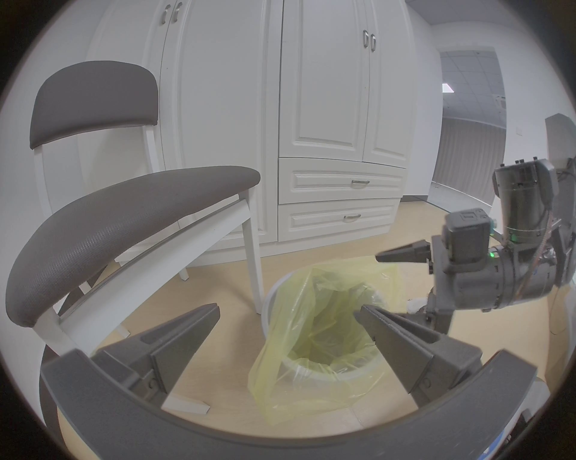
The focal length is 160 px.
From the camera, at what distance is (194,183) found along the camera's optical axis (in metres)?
0.153

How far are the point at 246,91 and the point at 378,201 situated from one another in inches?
31.73

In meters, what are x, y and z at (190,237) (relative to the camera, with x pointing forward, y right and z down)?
(0.170, -0.118, 0.008)

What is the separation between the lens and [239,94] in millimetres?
386

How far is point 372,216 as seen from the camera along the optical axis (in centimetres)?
83.1

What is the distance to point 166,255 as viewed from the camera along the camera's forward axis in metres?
0.136

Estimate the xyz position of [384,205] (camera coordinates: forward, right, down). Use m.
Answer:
(0.819, 0.571, -0.148)

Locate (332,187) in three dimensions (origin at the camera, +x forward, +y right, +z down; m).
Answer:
(0.653, 0.198, -0.192)

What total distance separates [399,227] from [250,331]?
48.94 inches

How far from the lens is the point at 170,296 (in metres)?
0.485

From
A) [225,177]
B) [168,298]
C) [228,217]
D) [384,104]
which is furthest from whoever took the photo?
[384,104]

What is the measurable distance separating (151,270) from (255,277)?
28.2cm

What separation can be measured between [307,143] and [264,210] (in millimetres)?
308

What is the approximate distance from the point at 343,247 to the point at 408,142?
71.5 centimetres

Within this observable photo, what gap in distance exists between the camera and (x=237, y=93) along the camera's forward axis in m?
0.382

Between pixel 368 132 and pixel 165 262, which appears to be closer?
pixel 165 262

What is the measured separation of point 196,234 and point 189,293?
19.12 inches

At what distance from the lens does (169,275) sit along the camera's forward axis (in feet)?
0.471

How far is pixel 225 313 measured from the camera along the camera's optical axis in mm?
458

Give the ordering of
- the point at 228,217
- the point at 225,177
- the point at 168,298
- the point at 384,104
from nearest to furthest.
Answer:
the point at 225,177
the point at 228,217
the point at 168,298
the point at 384,104

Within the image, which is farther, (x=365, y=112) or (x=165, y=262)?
(x=365, y=112)

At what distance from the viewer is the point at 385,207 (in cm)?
82.9
